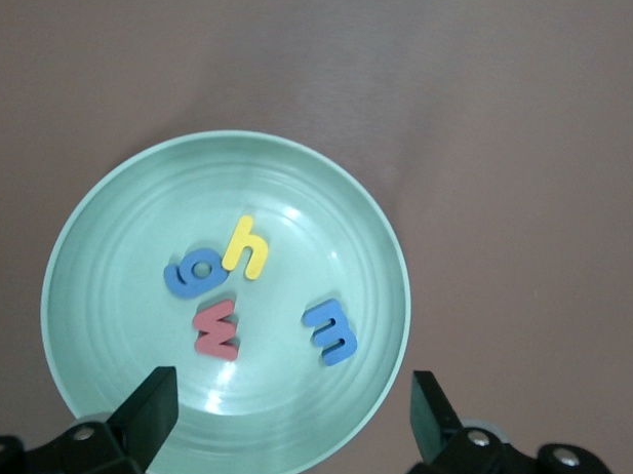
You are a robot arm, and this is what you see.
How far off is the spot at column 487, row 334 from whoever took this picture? I'd estimate 26.8 centimetres.
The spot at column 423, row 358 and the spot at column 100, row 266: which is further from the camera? It's the spot at column 423, row 358.
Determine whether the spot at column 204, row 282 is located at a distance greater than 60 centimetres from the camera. Nope.
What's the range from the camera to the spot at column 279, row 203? Looks like 23.9 centimetres.
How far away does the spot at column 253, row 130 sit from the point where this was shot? 23.9 centimetres from the camera.
